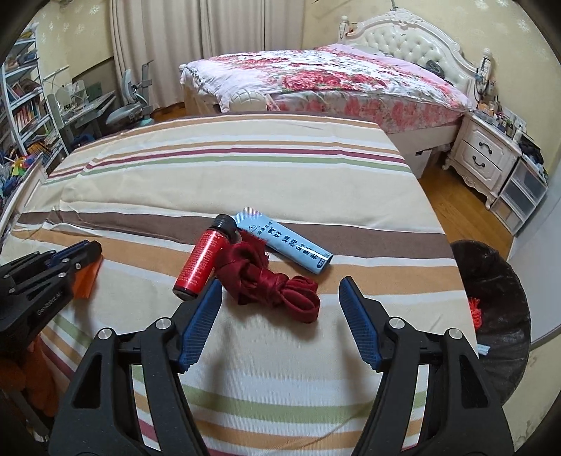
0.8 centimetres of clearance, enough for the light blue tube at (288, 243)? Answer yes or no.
No.
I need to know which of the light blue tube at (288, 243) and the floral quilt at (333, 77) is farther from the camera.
The floral quilt.
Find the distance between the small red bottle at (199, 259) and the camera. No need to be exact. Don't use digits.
Fourteen centimetres.
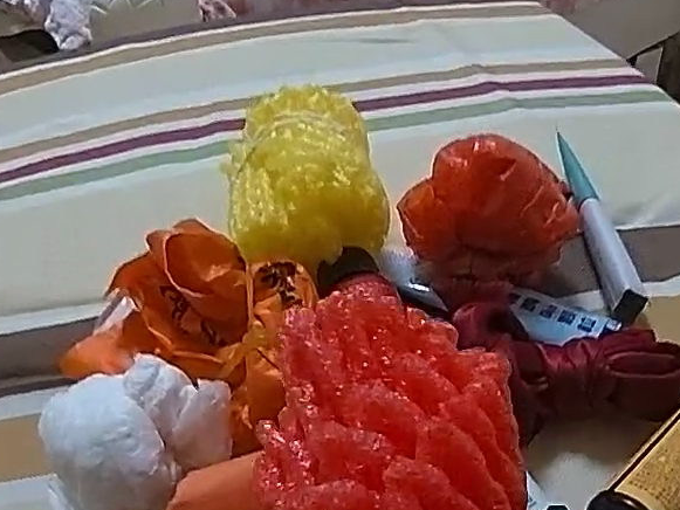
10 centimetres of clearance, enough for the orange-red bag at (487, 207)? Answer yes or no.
Yes.
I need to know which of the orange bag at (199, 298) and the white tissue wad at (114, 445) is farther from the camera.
The orange bag.
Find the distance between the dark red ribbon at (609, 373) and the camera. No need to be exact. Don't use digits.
Eighteen centimetres.
